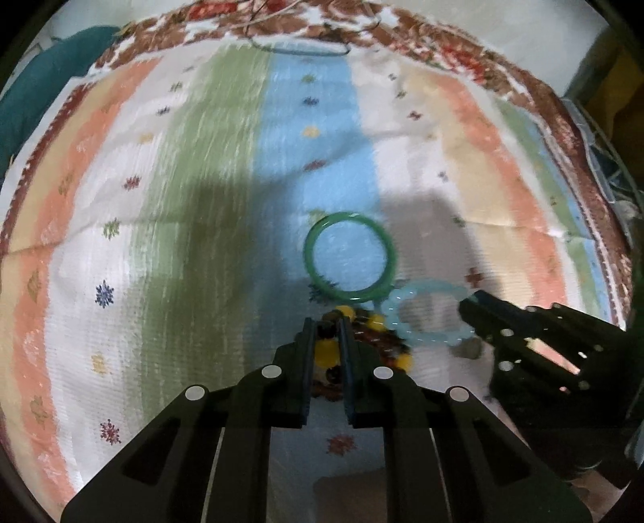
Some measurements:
Query: Is point (273, 326) more distant from the camera than 10 centimeters? True or false?
Result: True.
Query: Point (471, 198) is how far from the camera? Use a full sentence.
Result: Point (471, 198) has a depth from the camera of 24.1 centimeters.
Query: what is distance of point (165, 155) to the camera
Use a full sentence.
Result: The depth at point (165, 155) is 19.6 centimeters.
Query: Point (305, 239) — depth? Use a full sentence.
Result: The z-distance from the camera to point (305, 239) is 19.2 centimeters.
Query: Could you figure out which of point (510, 400) and point (481, 210) is farther away? Use a full sentence.
Result: Of point (510, 400) and point (481, 210), the more remote from the camera is point (481, 210).
Query: How far is point (471, 338) from where the picture was taken? Use a full sentence.
Result: Point (471, 338) sits 18.4 centimeters from the camera.
